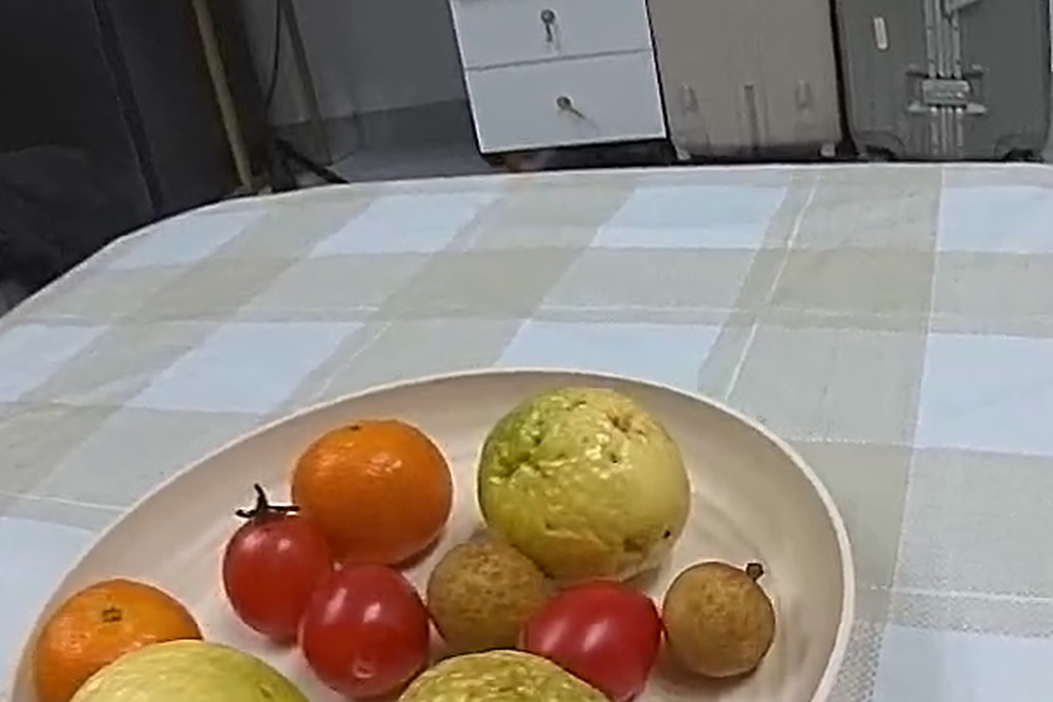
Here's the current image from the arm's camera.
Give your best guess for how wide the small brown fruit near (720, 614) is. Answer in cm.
Approximately 2.4 cm.
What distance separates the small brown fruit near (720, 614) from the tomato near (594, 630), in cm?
Approximately 2.7 cm.
